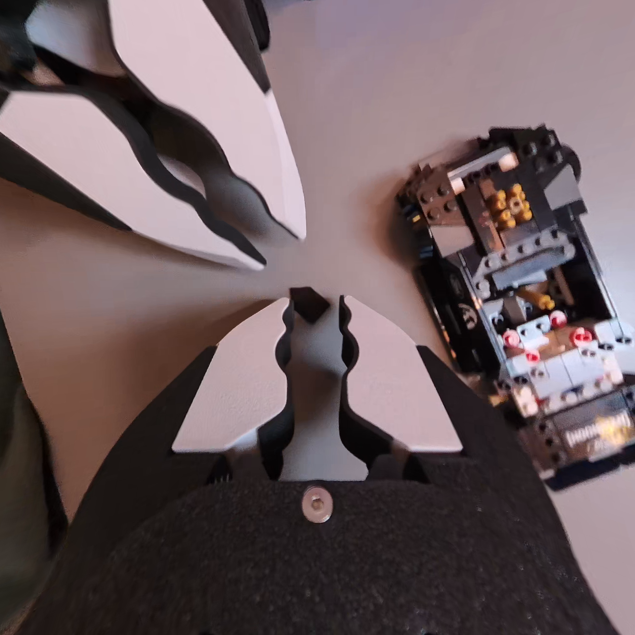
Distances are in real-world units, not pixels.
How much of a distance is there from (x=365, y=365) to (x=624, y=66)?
8.24 inches

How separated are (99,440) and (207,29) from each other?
0.691ft

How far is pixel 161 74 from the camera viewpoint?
7.6cm

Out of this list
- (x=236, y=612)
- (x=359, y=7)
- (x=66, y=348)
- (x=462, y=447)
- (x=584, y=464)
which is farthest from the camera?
(x=66, y=348)

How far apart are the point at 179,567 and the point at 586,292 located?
0.18 metres

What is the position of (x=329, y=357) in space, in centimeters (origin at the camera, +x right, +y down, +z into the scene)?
(0.7, 2.3, 15.6)

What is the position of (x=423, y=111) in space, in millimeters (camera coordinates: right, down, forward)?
(58, -112, 145)

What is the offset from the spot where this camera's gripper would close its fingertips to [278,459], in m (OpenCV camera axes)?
(-0.023, 0.093, 0.015)

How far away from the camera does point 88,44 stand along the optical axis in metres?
0.08

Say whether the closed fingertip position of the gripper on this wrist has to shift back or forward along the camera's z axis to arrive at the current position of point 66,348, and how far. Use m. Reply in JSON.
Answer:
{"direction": "forward", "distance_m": 0.021}

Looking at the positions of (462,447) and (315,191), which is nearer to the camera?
(462,447)

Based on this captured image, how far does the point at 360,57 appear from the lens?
5.73 inches

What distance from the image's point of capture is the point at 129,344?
163 mm

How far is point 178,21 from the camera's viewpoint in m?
0.07

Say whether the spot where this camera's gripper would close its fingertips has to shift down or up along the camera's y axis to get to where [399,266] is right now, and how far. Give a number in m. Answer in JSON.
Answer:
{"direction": "up", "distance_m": 0.020}

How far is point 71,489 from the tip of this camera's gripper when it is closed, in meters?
0.20

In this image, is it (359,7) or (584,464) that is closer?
(584,464)

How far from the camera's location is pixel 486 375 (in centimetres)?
13.1

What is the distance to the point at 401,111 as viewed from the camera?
0.15 meters

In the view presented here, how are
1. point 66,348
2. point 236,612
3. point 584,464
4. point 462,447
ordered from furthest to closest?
1. point 66,348
2. point 584,464
3. point 462,447
4. point 236,612

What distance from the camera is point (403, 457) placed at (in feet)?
0.21

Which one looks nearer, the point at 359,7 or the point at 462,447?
the point at 462,447

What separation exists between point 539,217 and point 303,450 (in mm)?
167

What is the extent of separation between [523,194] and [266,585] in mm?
151

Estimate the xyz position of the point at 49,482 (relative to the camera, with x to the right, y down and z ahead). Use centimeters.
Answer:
(-17.3, 10.6, 17.2)

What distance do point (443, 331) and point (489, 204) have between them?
6.6cm

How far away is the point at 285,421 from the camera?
0.07 meters
